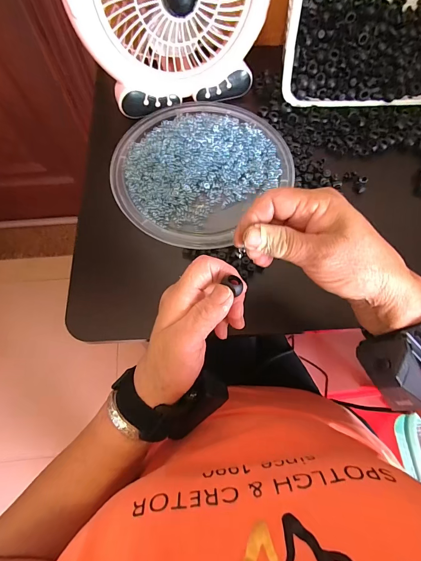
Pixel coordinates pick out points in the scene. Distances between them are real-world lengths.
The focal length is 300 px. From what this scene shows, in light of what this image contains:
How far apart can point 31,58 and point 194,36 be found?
0.65 meters

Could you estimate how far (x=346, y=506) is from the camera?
0.18 meters

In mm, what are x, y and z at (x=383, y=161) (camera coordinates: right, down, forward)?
(259, -178, 456)

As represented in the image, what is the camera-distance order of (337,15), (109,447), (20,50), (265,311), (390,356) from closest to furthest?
(390,356)
(109,447)
(265,311)
(337,15)
(20,50)

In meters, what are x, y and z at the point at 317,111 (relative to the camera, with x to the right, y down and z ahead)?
(0.156, -0.248, 0.446)

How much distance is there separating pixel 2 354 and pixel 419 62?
1389 millimetres

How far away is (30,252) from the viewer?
1253 mm

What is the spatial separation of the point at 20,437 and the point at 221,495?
1315 millimetres

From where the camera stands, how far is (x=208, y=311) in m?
0.22

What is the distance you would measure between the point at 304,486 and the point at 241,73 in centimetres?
51.0

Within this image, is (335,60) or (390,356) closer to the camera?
(390,356)

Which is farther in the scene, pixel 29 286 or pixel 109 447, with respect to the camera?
pixel 29 286

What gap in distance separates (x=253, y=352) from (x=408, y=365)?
1.083ft

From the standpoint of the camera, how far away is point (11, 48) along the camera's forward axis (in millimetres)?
737

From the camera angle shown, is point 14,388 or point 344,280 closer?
point 344,280

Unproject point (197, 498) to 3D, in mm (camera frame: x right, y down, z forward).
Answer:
(-8, 140, 194)

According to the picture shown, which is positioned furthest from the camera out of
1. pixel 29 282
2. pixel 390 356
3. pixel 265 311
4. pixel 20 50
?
pixel 29 282

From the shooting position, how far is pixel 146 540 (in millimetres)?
174

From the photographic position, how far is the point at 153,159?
40.2cm

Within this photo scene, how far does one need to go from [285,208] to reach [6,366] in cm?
126.0

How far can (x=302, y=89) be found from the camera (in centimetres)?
43.9

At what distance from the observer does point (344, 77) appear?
43.8 cm

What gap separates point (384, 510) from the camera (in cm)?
17.5
